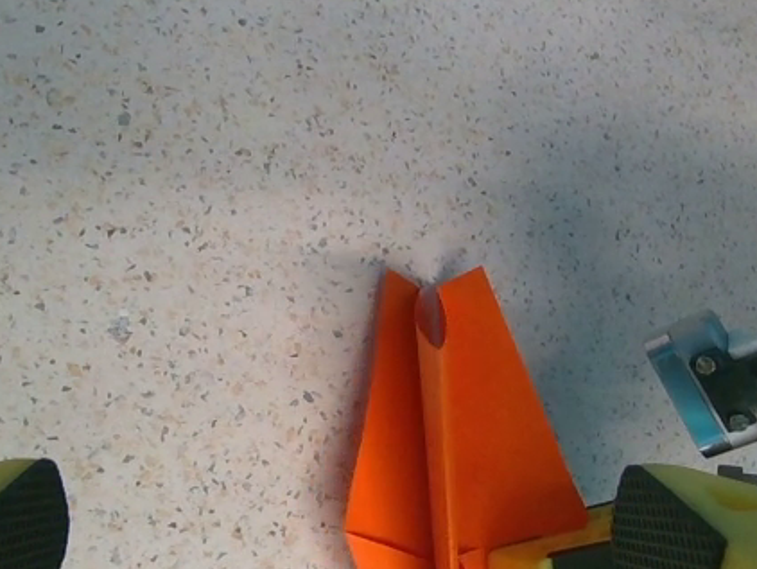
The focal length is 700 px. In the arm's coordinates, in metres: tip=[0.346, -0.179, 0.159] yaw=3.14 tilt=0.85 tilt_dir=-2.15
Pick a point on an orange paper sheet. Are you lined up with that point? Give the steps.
Orange paper sheet: pixel (461, 476)
Where the gripper would land if lowered straight down: (90, 434)
Offset right in the picture ≈ 0.138 m
Offset up in the picture ≈ -0.019 m
Picture right, in the arm's axes = (cos(yaw), sin(yaw)) = (cos(3.14), sin(3.14)) = (-1.000, 0.002)
Picture up, in the arm's axes = (-sin(yaw), cos(yaw)) = (-0.002, -1.000)
Move = offset right · picture right + offset up · picture up = 0.138 · (-1.000, 0.002) + (-0.019) · (-0.002, -1.000) = (-0.138, 0.019) m
New position = tip + move = (0.346, -0.179) + (-0.138, 0.019) = (0.208, -0.160) m
Length of the move = √((-0.138)² + 0.019²) = 0.139 m
Lined up (within 0.02 m)? 0.139 ≥ 0.02, so no
